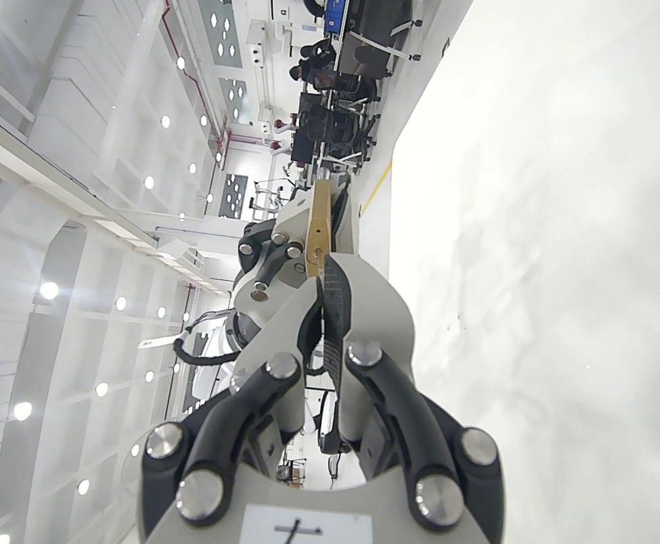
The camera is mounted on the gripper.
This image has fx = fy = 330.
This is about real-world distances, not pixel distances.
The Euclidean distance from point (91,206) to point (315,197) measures 13.1ft.
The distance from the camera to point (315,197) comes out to 0.5ft.
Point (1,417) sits 9.0ft from the camera.
